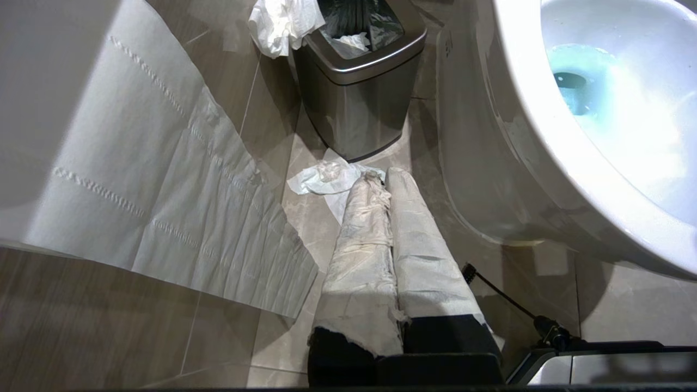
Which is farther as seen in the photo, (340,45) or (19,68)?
(340,45)

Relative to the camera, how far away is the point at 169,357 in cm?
38.3

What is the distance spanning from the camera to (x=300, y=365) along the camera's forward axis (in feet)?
2.182

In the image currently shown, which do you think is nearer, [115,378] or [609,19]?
[115,378]

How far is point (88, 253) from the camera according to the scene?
0.127m

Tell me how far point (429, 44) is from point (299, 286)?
747 millimetres

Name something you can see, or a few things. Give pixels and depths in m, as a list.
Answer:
- paper sheet (164,179): 0.169 m

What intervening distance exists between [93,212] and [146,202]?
3.0 centimetres

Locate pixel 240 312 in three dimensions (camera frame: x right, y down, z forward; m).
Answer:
(-0.179, 0.182, 0.583)

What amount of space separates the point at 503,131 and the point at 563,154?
9.0cm

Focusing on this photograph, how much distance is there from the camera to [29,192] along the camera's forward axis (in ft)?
0.359

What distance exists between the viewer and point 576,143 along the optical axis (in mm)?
334

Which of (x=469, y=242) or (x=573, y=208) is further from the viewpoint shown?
(x=469, y=242)

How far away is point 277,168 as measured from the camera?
743 mm

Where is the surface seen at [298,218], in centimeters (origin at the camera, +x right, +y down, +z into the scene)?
(-11.2, 3.6, 77.0)

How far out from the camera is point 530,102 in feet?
1.156

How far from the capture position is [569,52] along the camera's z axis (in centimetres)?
55.7

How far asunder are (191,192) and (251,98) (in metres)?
0.403
